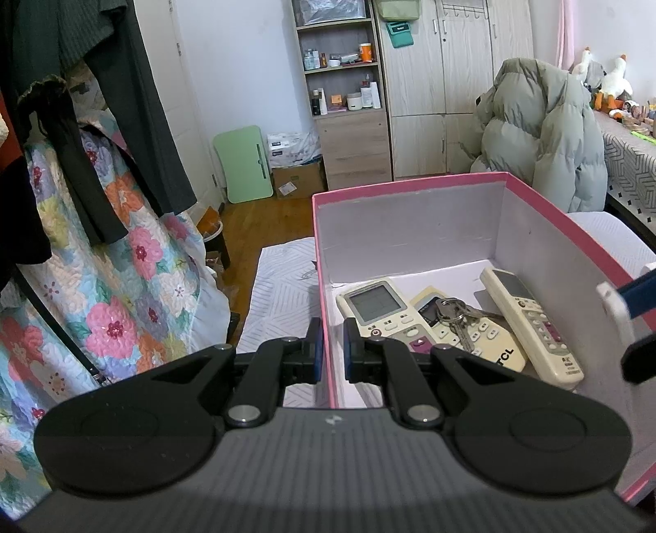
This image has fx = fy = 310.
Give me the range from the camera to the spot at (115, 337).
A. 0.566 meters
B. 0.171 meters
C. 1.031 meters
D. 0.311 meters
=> A
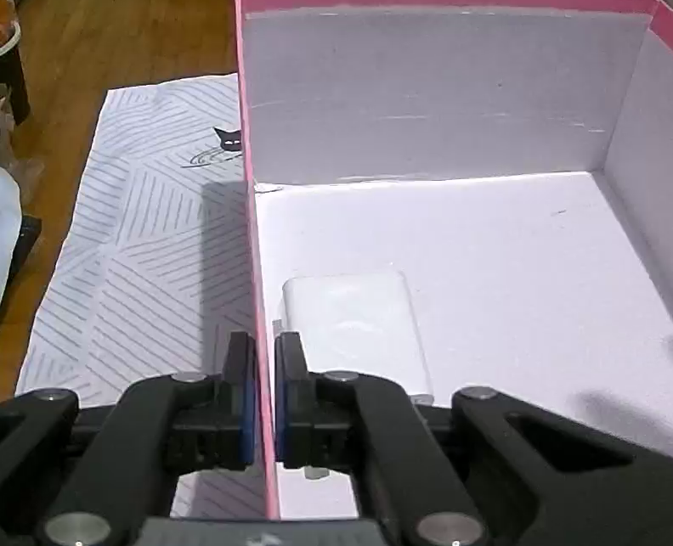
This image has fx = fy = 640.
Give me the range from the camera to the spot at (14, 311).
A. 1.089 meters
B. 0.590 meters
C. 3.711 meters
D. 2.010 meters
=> A
